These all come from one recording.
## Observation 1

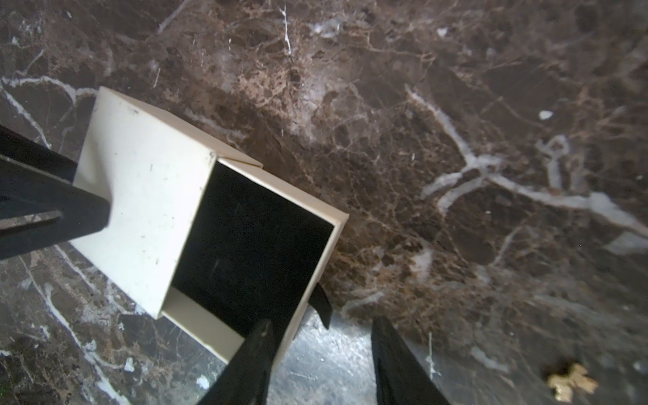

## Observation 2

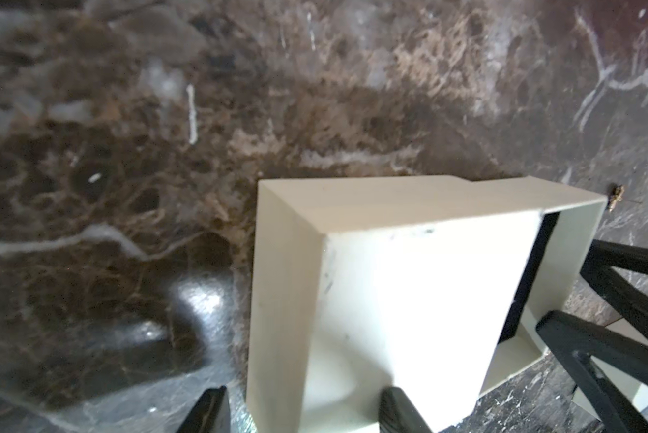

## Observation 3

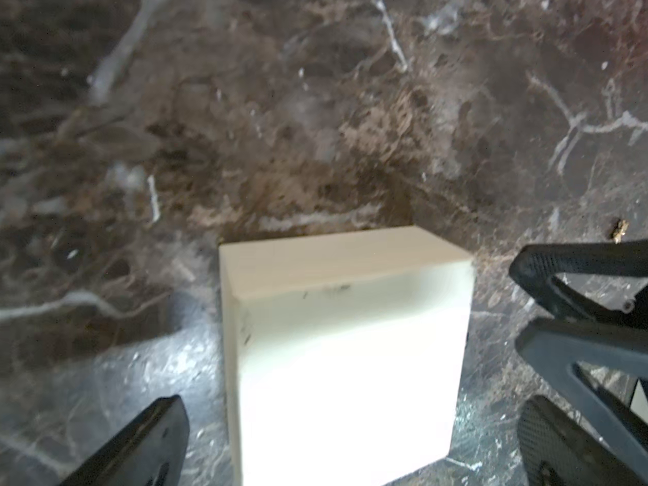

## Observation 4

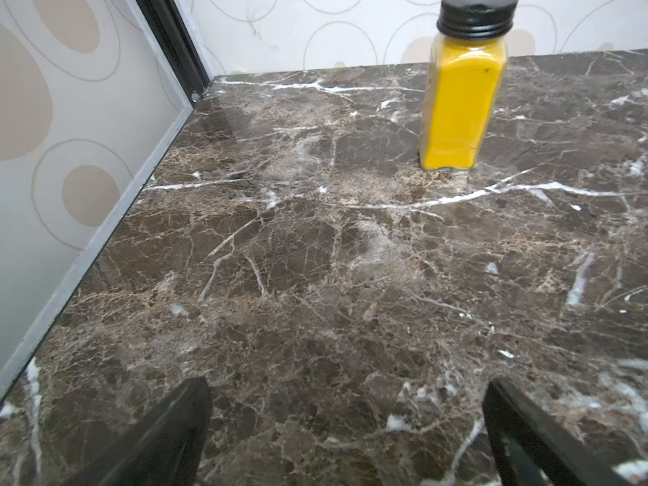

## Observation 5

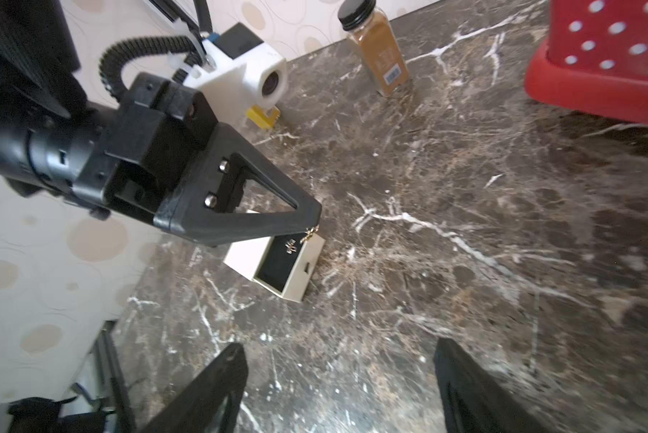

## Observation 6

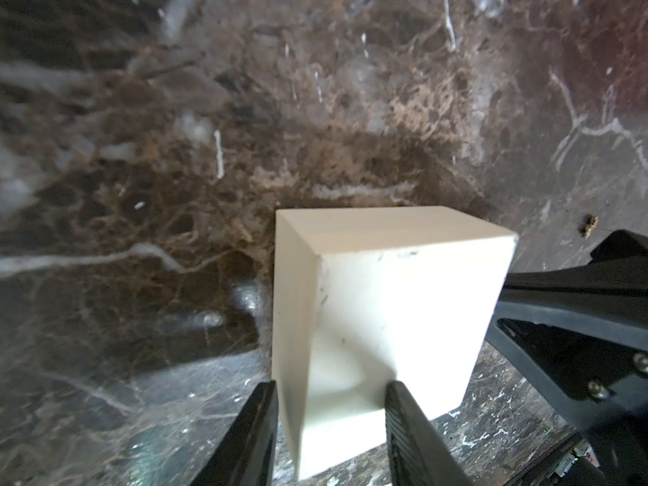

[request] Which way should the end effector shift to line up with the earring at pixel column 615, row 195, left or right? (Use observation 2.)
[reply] For the earring at pixel column 615, row 195, it's right.
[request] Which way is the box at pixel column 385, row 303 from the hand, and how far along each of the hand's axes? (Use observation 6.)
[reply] Estimate: 0.02 m to the right, 0.04 m up and 0.00 m back.
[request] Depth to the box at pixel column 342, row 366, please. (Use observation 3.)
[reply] Roughly 0.10 m from the viewpoint.
